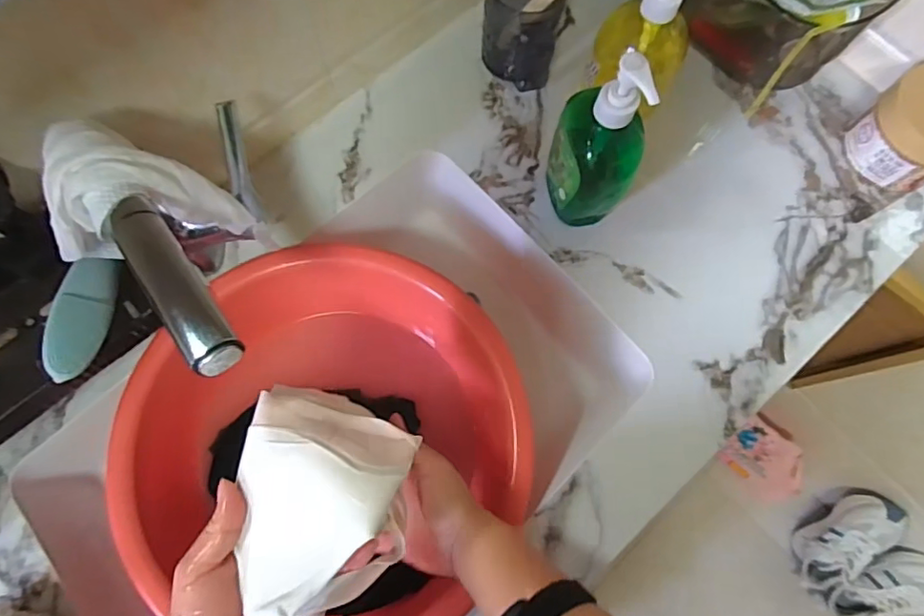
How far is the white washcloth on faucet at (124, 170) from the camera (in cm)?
37.7
